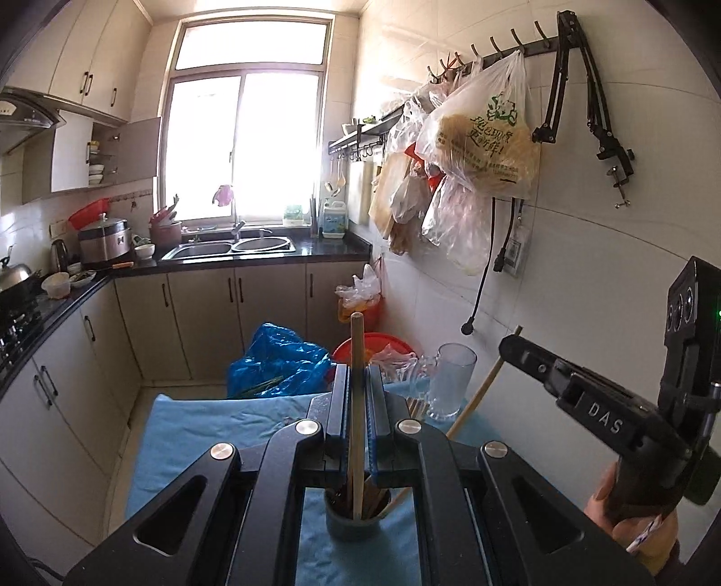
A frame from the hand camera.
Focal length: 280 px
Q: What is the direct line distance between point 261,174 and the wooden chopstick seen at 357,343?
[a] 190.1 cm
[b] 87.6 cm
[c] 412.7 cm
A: [a] 190.1 cm
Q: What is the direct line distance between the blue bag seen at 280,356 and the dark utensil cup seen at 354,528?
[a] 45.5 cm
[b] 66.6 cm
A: [b] 66.6 cm
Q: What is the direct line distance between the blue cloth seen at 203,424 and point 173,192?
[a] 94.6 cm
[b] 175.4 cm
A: [b] 175.4 cm
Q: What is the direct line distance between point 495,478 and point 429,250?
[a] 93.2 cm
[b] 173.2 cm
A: [a] 93.2 cm
